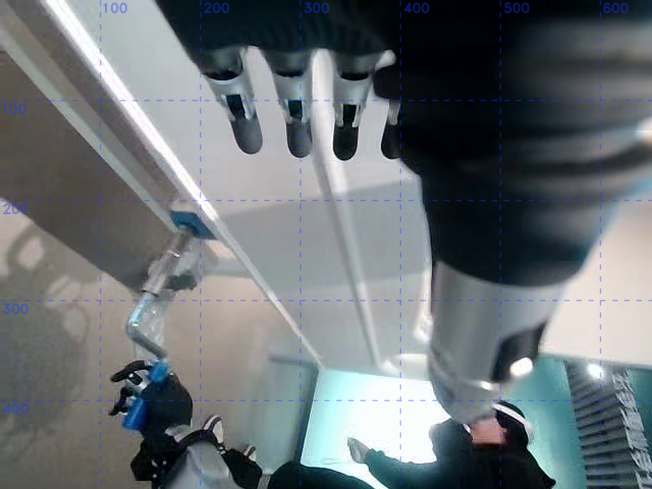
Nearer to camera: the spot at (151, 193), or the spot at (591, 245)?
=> The spot at (591, 245)
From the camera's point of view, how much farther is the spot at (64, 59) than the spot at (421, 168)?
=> About 37.7cm
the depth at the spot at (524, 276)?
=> About 6.5cm
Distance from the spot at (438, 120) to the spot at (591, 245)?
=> About 3.9cm
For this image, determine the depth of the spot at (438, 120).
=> About 5.4cm
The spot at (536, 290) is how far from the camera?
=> About 6.7cm
